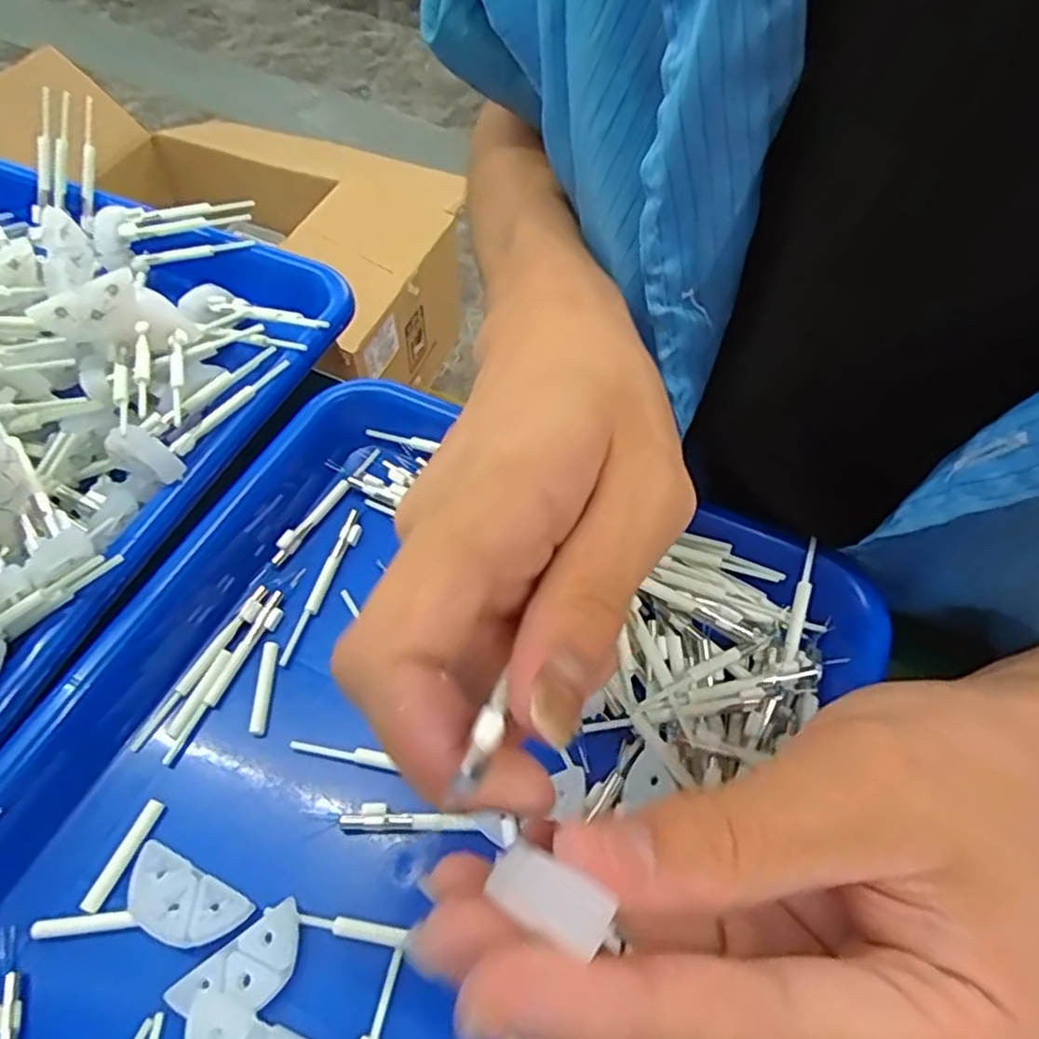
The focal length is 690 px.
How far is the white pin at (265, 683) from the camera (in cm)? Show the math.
Edge pixels: (272, 641), (255, 737)
Physical size ≈ 3.5 cm
Apparent size = √((272 − 255)² + (737 − 641)²) = 97 px
Depth = focal length × physical size ÷ apparent size = 690 × 3.5 ÷ 97 = 24.9 cm
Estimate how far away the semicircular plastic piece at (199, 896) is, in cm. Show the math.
Edge pixels: (138, 855), (245, 921)
Physical size ≈ 3.8 cm
Apparent size = √((245 − 138)² + (921 − 855)²) = 126 px
Depth = focal length × physical size ÷ apparent size = 690 × 3.8 ÷ 126 = 20.8 cm
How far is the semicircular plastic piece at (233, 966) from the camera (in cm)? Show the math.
Edge pixels: (168, 1005), (295, 901)
Physical size ≈ 4.8 cm
Apparent size = √((295 − 168)² + (1005 − 901)²) = 164 px
Depth = focal length × physical size ÷ apparent size = 690 × 4.8 ÷ 164 = 20.2 cm
